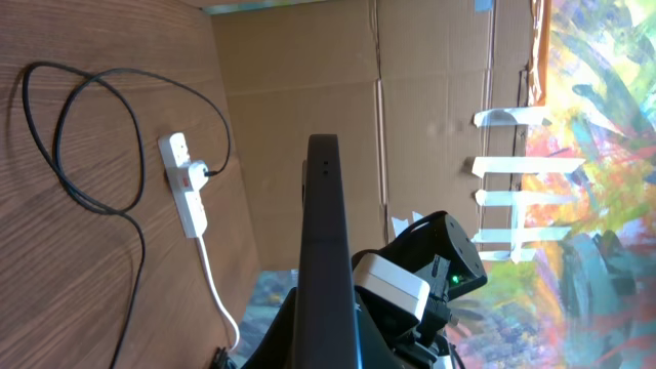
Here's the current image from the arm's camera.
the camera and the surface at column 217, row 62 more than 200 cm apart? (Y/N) N
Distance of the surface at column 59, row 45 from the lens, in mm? 406 mm
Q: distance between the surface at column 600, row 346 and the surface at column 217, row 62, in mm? 1675 mm
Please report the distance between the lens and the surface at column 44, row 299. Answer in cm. 35.5 cm
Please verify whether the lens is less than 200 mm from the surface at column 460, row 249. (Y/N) N
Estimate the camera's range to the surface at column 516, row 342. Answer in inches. 49.2 in
